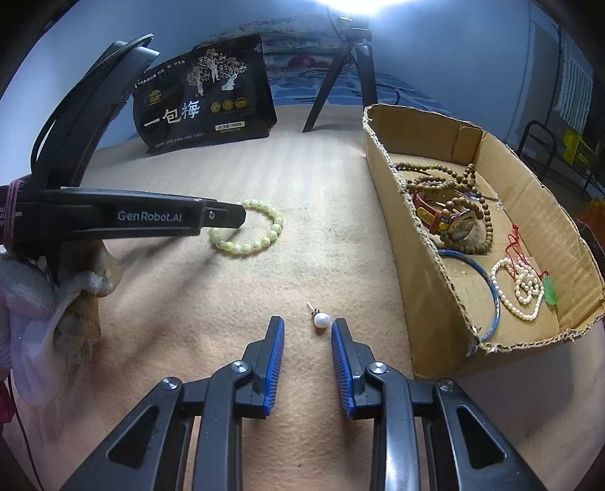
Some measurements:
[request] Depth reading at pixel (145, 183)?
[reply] 251 mm
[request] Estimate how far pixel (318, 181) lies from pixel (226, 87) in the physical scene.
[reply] 213 mm
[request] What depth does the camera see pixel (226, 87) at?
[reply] 248 mm
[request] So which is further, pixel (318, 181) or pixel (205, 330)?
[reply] Pixel (318, 181)
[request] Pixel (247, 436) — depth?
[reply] 93 mm
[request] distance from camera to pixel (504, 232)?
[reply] 164 mm
